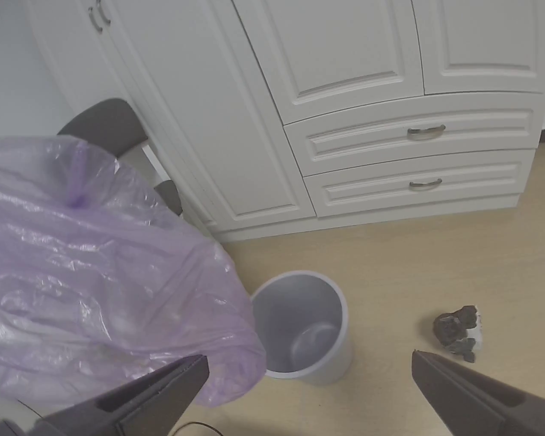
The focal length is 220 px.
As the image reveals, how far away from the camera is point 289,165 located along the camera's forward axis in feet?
2.37

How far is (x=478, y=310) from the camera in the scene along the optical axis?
0.40 meters

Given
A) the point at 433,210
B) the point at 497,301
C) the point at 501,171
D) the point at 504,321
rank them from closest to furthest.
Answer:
the point at 504,321 < the point at 497,301 < the point at 501,171 < the point at 433,210

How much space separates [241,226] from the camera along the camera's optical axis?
3.230 feet

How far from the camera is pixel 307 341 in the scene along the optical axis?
1.835ft

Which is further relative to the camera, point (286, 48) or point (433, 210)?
point (433, 210)

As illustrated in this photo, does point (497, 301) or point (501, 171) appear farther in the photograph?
point (501, 171)

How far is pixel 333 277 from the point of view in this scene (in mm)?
699

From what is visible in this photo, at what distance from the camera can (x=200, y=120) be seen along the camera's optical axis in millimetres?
683

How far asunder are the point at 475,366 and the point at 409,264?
35.7 centimetres

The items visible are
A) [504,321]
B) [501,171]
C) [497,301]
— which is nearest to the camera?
[504,321]

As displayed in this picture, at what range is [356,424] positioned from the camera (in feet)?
1.14

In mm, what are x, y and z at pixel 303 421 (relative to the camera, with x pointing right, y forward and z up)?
(61, 402, -492)

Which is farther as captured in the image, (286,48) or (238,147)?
(238,147)

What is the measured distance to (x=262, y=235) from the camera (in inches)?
39.18

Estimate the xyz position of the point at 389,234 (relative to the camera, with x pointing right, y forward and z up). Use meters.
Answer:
(0.422, 0.728, -0.053)

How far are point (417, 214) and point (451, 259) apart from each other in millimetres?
218

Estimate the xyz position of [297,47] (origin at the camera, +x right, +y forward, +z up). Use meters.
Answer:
(0.048, 0.483, 0.425)

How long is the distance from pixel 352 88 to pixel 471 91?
323 millimetres

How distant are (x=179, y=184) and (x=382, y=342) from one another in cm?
91.1

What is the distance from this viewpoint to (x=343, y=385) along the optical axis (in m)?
0.43

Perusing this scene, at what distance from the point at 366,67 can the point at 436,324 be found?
621 mm

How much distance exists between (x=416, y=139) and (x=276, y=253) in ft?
2.14
